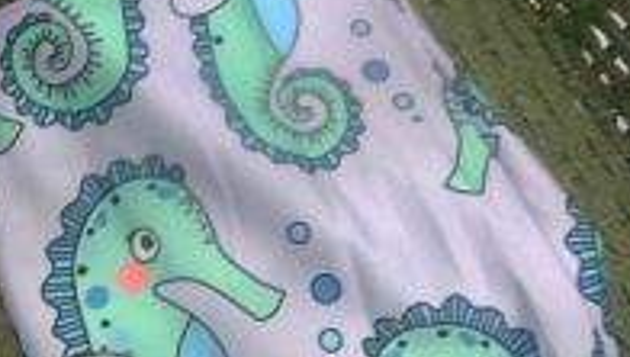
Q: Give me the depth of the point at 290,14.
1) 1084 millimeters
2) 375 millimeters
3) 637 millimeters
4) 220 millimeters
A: 4
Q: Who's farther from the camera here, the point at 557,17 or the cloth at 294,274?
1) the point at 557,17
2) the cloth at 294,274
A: 1
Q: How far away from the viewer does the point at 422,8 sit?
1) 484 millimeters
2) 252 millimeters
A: 2
